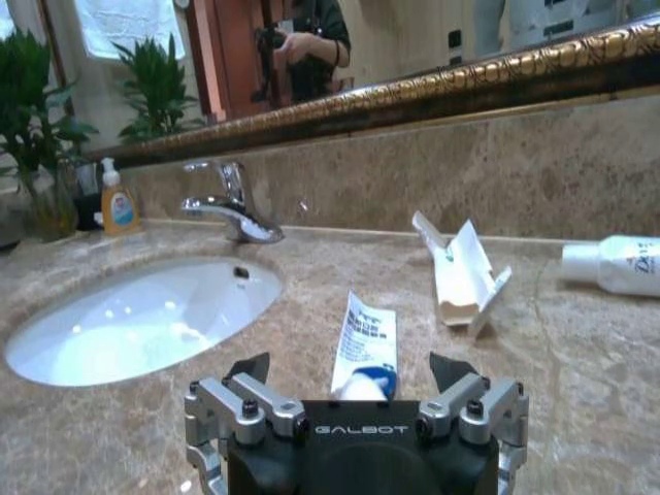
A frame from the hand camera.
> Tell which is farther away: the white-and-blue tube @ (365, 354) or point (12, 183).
Point (12, 183).
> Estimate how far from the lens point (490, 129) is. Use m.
0.441 m.
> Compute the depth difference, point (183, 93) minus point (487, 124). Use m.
0.745 m.
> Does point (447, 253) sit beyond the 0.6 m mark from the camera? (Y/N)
N.
